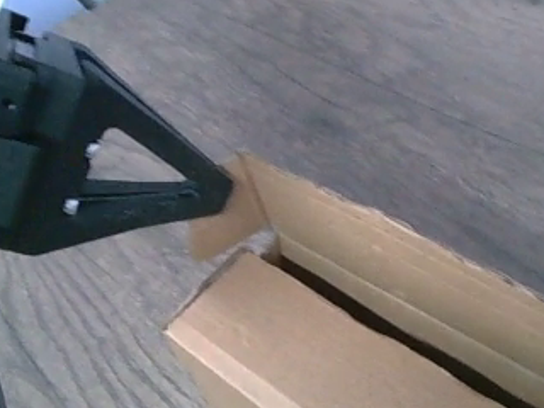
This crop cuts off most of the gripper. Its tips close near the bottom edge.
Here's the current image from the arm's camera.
The approach depth from the fingertips to the box near (437, 396) is about 4in.
